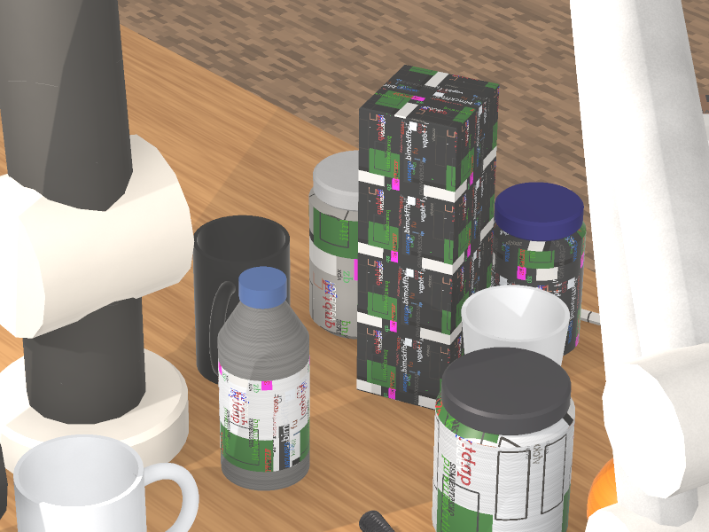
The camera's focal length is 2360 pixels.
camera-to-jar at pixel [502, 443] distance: 1.42 metres
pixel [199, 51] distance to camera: 3.79 metres
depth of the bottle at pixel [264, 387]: 1.49 metres
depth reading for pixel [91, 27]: 1.41 metres
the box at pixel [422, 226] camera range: 1.54 metres
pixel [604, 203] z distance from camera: 1.11 metres
